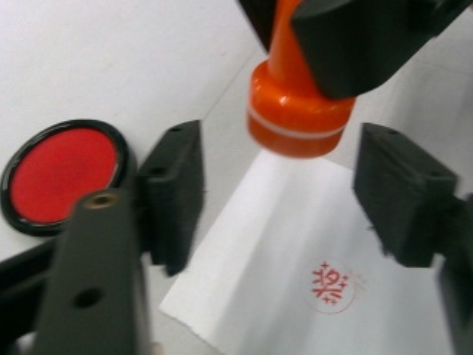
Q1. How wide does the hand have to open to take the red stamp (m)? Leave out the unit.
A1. 0.021

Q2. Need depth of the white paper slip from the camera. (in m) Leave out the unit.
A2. 0.140

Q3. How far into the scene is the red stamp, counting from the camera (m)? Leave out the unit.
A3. 0.139

